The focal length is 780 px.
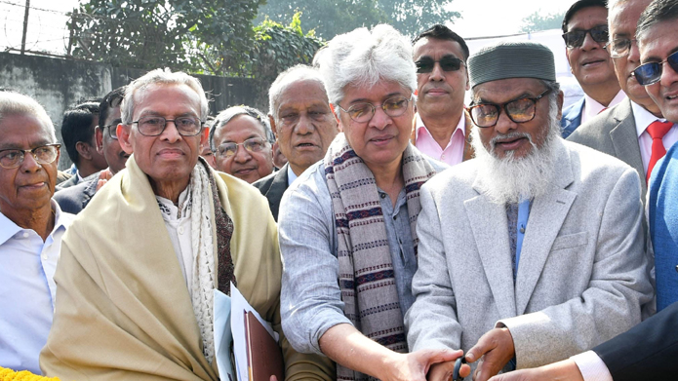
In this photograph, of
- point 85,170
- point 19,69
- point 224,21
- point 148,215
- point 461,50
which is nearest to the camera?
point 148,215

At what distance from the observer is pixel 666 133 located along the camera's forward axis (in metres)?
3.71

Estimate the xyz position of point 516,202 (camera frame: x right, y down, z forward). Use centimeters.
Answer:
(65, 4, 282)

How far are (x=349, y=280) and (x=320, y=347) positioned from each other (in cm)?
32

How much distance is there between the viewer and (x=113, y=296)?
302cm

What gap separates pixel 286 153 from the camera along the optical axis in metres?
4.82

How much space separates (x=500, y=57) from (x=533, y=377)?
1180mm

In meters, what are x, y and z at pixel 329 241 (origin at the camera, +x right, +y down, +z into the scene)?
(-0.04, 0.20, 3.14)

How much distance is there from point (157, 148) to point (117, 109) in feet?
7.59

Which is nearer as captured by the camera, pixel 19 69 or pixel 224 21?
pixel 19 69

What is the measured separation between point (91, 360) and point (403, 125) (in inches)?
59.6

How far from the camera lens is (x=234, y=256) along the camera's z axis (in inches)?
127

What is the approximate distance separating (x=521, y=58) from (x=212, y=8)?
15321 mm

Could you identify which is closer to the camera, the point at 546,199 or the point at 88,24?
the point at 546,199

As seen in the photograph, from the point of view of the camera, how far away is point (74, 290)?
305cm

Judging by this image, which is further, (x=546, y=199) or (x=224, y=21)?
(x=224, y=21)

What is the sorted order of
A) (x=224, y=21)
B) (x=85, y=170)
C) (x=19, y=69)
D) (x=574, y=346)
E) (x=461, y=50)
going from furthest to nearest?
1. (x=224, y=21)
2. (x=19, y=69)
3. (x=85, y=170)
4. (x=461, y=50)
5. (x=574, y=346)

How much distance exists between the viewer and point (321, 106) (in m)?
4.84

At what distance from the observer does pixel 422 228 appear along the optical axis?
299 cm

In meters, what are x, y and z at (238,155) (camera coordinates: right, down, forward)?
(-0.68, -0.24, 5.43)

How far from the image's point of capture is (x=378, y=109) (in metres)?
3.14

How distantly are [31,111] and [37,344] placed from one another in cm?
106

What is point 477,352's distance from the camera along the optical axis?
2.46m
